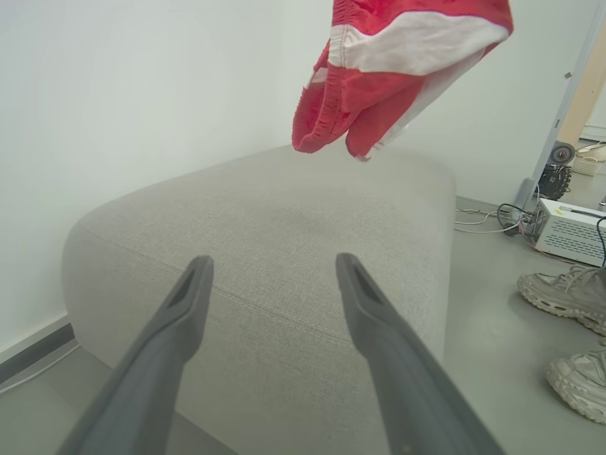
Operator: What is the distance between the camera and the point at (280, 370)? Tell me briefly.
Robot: Along the camera's viewing axis, the point at (280, 370) is 306 millimetres out.
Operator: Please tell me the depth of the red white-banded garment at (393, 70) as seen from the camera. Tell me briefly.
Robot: The red white-banded garment at (393, 70) is at a depth of 222 millimetres.
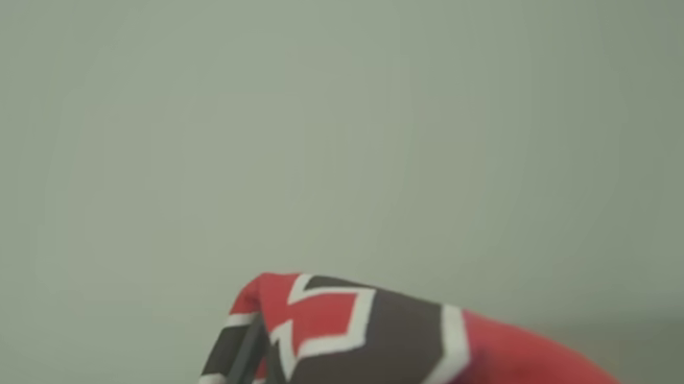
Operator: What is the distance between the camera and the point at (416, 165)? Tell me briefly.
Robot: Along the camera's viewing axis, the point at (416, 165) is 536 millimetres out.
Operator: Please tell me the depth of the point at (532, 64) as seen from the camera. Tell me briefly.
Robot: The point at (532, 64) is at a depth of 553 millimetres.
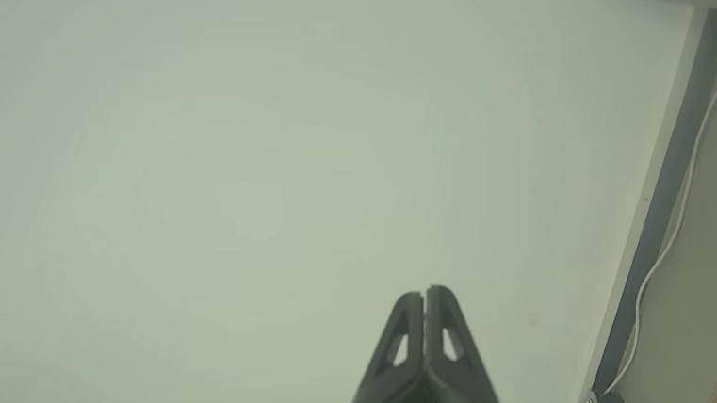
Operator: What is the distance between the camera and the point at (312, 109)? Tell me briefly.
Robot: Along the camera's viewing axis, the point at (312, 109) is 707 millimetres out.
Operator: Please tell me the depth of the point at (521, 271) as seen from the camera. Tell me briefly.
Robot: The point at (521, 271) is at a depth of 821 millimetres.
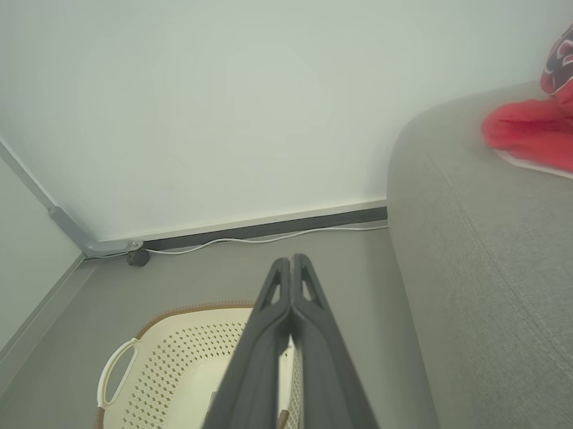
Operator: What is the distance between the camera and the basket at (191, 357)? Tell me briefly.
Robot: Along the camera's viewing axis, the basket at (191, 357) is 582 millimetres out.
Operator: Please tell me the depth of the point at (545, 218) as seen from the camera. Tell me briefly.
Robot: The point at (545, 218) is at a depth of 237 millimetres.
